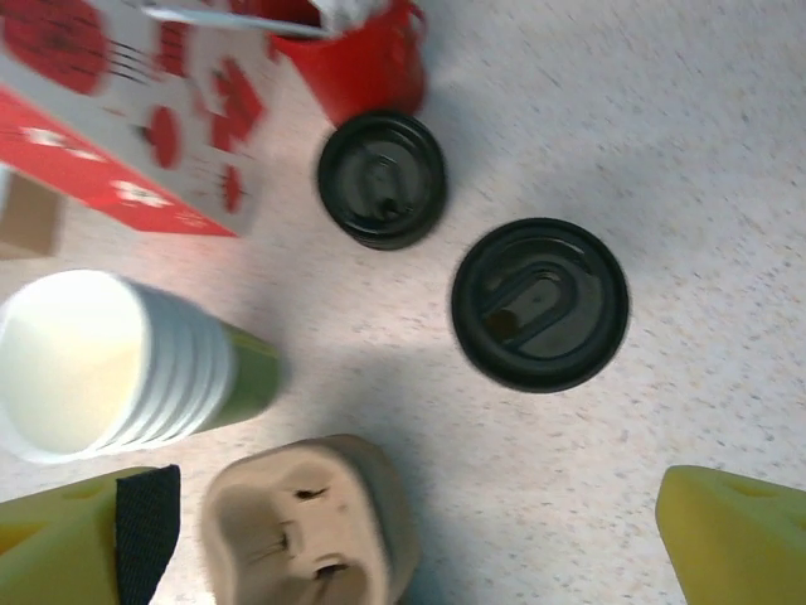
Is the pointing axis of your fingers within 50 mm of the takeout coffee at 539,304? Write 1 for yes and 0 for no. 0
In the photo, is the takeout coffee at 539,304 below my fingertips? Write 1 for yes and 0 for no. 0.
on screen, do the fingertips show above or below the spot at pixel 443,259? Below.
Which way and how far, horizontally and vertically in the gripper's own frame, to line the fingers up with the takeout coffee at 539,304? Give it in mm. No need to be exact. 63 mm to the right, 32 mm down.
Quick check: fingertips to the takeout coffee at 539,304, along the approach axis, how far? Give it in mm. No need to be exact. 146 mm.
